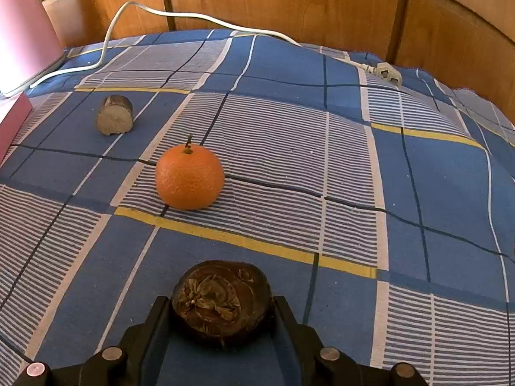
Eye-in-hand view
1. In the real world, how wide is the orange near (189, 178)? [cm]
4.0 cm
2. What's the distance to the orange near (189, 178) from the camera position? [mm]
139 mm
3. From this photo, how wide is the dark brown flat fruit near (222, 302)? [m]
0.039 m
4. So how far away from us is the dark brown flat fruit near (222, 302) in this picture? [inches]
4.0 in
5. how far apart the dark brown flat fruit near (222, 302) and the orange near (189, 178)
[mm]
69 mm
